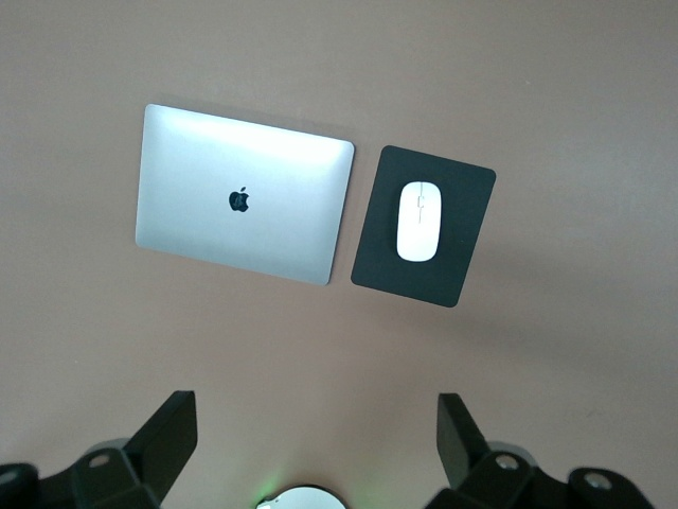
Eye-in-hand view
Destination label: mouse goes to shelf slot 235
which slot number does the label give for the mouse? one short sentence The label says the mouse goes to slot 235.
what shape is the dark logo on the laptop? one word apple
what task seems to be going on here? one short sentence The open gripper seems to be hovering over a laptop and a mouse on a pad, perhaps about to pick up or arrange something.
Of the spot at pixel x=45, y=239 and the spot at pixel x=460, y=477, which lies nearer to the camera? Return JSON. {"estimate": "spot at pixel x=460, y=477"}
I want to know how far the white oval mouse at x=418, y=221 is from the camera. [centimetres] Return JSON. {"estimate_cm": 56.6}
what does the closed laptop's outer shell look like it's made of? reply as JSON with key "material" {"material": "metal"}
